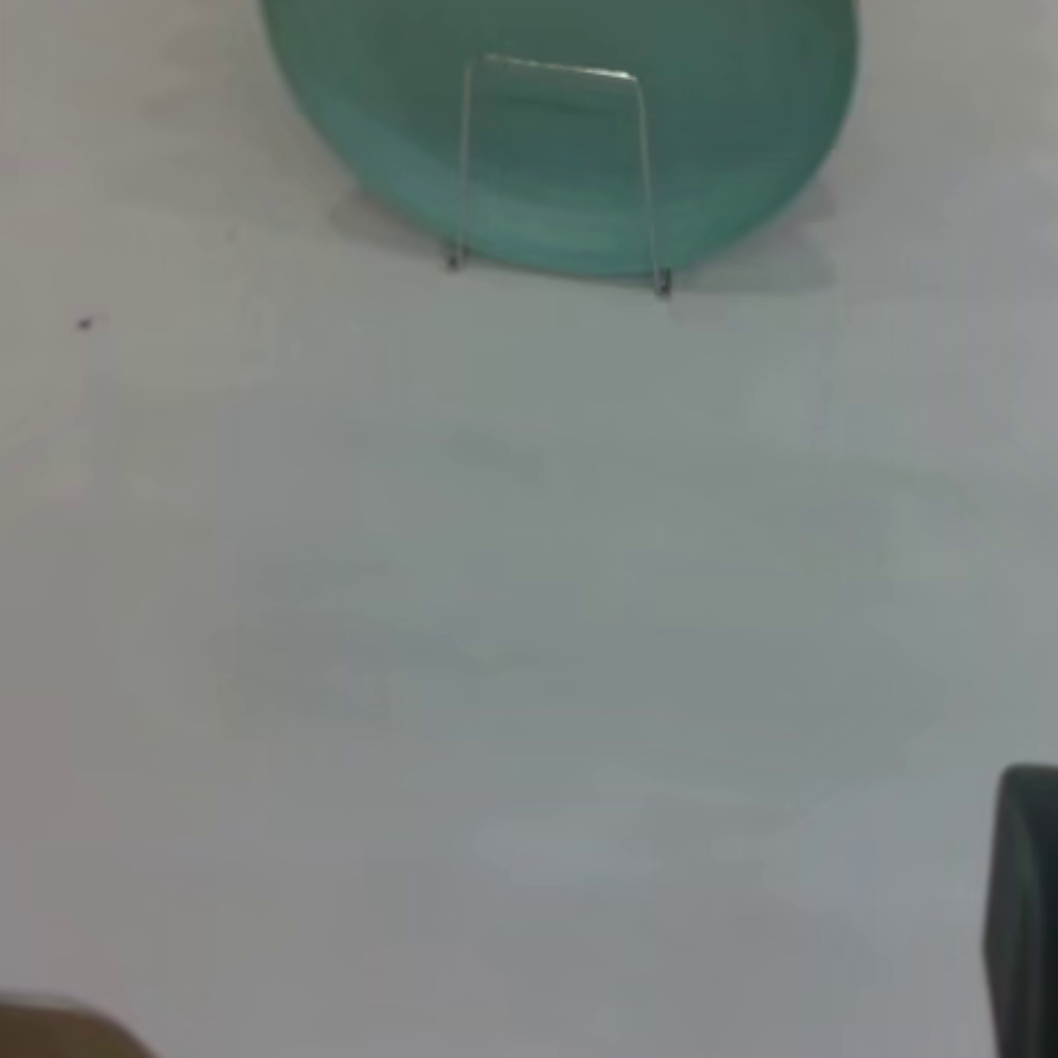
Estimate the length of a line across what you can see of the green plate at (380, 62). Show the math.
True size ≈ 19.9 cm
Opposite edges: (321, 132), (838, 132)
Apparent size = 838 - 321 = 517 px
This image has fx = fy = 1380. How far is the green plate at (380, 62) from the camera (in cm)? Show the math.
Distance from the camera = focal length × true size / apparent size = 1380 × 19.9 / 517 = 53.1 cm
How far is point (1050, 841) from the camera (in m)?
0.108
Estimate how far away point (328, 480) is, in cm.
49.8
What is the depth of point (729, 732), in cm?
45.6
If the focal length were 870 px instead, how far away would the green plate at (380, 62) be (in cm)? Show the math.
Distance from the camera = focal length × true size / apparent size = 870 × 19.9 / 517 = 33.5 cm
